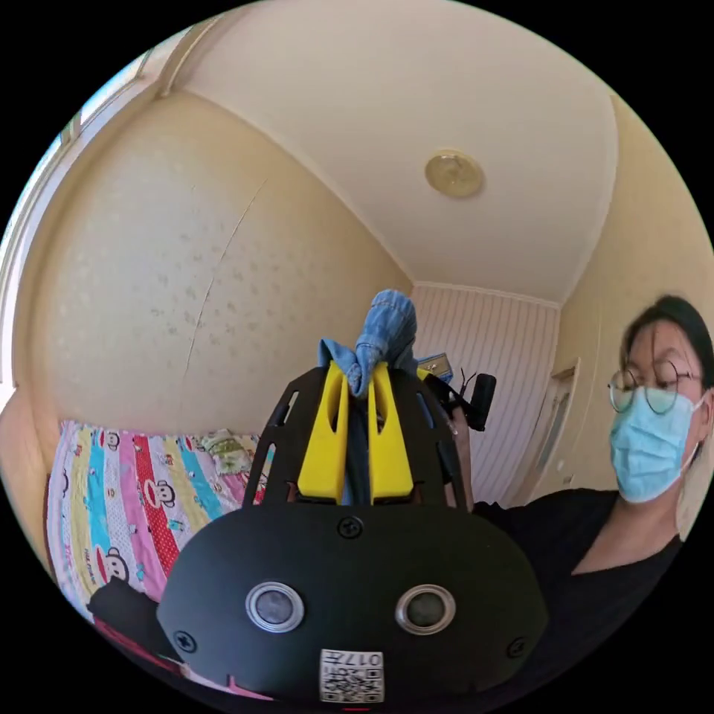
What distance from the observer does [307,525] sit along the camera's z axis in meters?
0.046

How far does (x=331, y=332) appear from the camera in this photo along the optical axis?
2.059 m

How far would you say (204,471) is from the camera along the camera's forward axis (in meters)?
1.068

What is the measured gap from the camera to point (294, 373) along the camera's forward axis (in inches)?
75.83

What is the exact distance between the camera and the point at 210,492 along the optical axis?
941mm

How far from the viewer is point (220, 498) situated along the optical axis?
0.939 metres

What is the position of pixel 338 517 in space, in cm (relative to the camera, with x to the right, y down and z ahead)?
(-0.6, 4.2, 4.9)

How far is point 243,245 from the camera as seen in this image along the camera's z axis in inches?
49.97

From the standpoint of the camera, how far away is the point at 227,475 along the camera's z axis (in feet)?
3.734

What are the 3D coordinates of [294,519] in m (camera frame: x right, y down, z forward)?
(-0.019, 0.043, 0.047)
